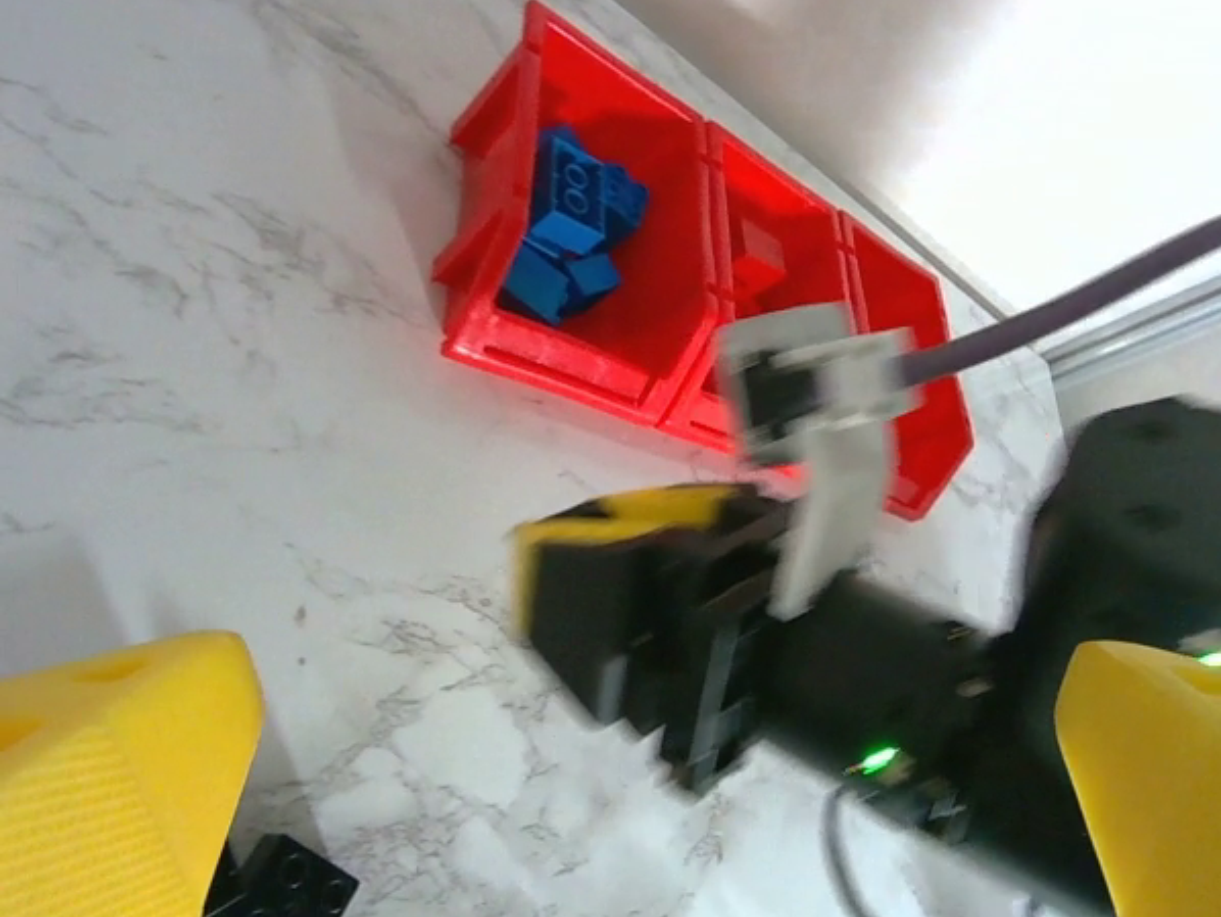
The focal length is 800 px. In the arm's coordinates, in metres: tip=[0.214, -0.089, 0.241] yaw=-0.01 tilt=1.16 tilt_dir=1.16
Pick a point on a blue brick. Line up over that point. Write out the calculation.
Blue brick: pixel (593, 278)
Where the gripper would land: (172, 777)
Offset right in the picture ≈ 0.127 m
Offset up in the picture ≈ 0.244 m
Picture right, in the arm's axes = (cos(yaw), sin(yaw)) = (cos(-0.01), sin(-0.01)) = (1.000, -0.010)
Picture up, in the arm's axes = (-sin(yaw), cos(yaw)) = (0.010, 1.000)
Move = offset right * picture right + offset up * picture up = 0.127 * (1.000, -0.010) + 0.244 * (0.010, 1.000) = (0.129, 0.243) m
New position = tip + move = (0.214, -0.089) + (0.129, 0.243) = (0.343, 0.154) m
Length of the move = sqrt(0.129^2 + 0.243^2) = 0.275 m
Lined up before moving (within 0.02 m)? 0.275 >= 0.02, so no
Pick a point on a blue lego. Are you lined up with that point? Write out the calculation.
Blue lego: pixel (538, 284)
Where the gripper would land: (172, 777)
Offset right in the picture ≈ 0.095 m
Offset up in the picture ≈ 0.224 m
Picture right, in the arm's axes = (cos(yaw), sin(yaw)) = (cos(-0.01), sin(-0.01)) = (1.000, -0.010)
Picture up, in the arm's axes = (-sin(yaw), cos(yaw)) = (0.010, 1.000)
Move = offset right * picture right + offset up * picture up = 0.095 * (1.000, -0.010) + 0.224 * (0.010, 1.000) = (0.097, 0.223) m
New position = tip + move = (0.214, -0.089) + (0.097, 0.223) = (0.311, 0.134) m
Length of the move = sqrt(0.097^2 + 0.223^2) = 0.243 m
Lined up (within 0.02 m)? 0.243 >= 0.02, so no
